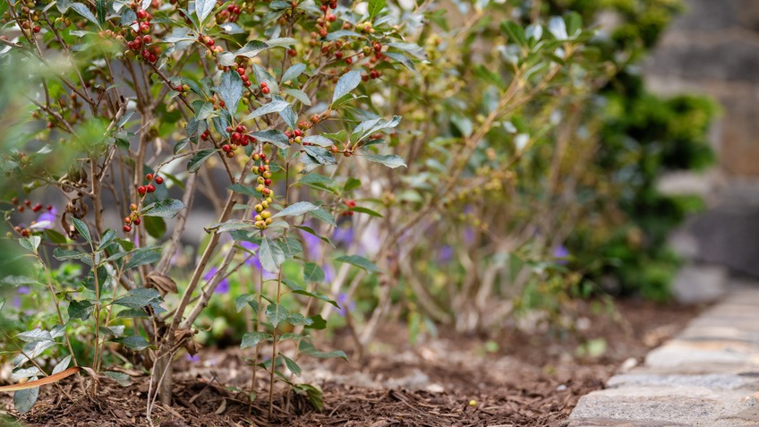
What's the distance between the berry cluster at pixel <263, 191> and the flat gray stone at pixel <657, 405>? Report lengths in meters. Digits only.
=> 0.68
Depth of the flat gray stone at pixel <657, 405> from the viewer? Report lengths in meters. Digits only.
=> 1.82
How long is the berry cluster at pixel <263, 191> physically? Report lengths in meters. Digits only.
=> 0.10
How far does the berry cluster at pixel <263, 191> lie from the point of view of this shot? Report lengths in meters. Digits only.
=> 1.59
